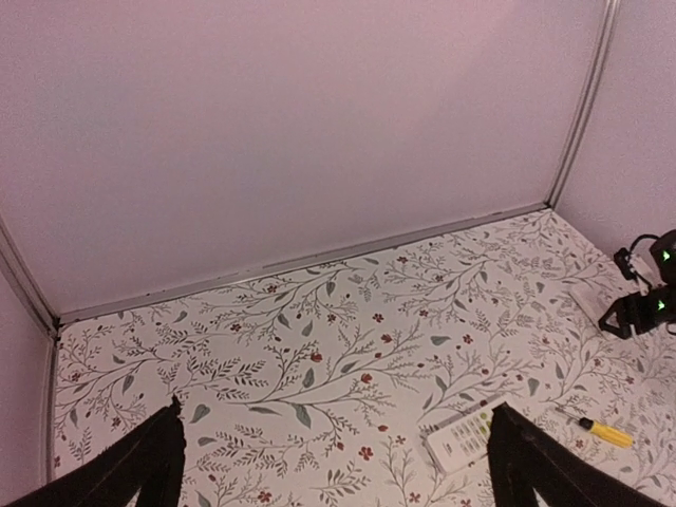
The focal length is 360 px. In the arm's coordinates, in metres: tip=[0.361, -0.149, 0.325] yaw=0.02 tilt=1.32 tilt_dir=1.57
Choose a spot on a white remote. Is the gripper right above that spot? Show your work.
White remote: pixel (456, 444)
Spot straight below the gripper: below the image
Gap right in the image ≈ 0.164 m
Gap up in the image ≈ 0.095 m
Image right, in the arm's axes = (cos(yaw), sin(yaw)) = (cos(0.02), sin(0.02)) = (1.000, 0.020)
Image up, in the arm's axes = (-sin(yaw), cos(yaw)) = (-0.020, 1.000)
Move = gap right × image right + gap up × image up = 0.164 × (1.000, 0.020) + 0.095 × (-0.020, 1.000) = (0.162, 0.098) m
Goal = tip + move = (0.361, -0.149) + (0.162, 0.098) = (0.523, -0.051) m
Distance to move = √(0.162² + 0.098²) = 0.189 m
Lined up (within 0.02 m)? 0.189 ≥ 0.02, so no
